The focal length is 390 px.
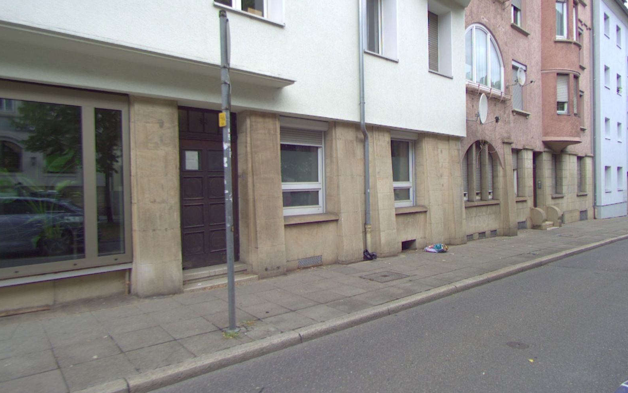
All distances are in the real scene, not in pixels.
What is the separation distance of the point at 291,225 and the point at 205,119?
7.82 ft

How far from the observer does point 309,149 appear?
863 cm

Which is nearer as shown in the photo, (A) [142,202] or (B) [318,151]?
(A) [142,202]

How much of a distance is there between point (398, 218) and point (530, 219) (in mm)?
9191

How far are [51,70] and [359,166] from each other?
5734 mm

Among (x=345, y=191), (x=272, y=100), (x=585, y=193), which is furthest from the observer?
(x=585, y=193)

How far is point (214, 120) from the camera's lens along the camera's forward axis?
6810 mm

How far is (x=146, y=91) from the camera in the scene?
5545 mm

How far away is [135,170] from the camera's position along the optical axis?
18.5 ft

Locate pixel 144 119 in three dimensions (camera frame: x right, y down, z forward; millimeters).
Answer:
(-2421, -1065, 5647)

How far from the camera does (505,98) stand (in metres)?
13.3

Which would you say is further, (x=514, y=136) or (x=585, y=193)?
(x=585, y=193)

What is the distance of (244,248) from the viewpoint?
700 cm

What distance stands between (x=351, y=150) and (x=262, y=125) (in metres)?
2.26

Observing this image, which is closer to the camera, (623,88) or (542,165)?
(542,165)

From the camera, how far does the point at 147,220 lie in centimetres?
559

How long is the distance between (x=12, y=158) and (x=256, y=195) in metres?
11.2

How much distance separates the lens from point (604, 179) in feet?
71.0

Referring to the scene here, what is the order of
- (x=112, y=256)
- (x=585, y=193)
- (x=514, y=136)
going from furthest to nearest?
(x=585, y=193) > (x=514, y=136) > (x=112, y=256)

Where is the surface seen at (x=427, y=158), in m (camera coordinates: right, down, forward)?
(2.97, -0.96, 10.26)

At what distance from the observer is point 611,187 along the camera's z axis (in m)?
23.1

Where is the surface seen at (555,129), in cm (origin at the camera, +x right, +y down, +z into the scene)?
(1048, -281, 1701)

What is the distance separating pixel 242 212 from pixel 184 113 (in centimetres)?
187
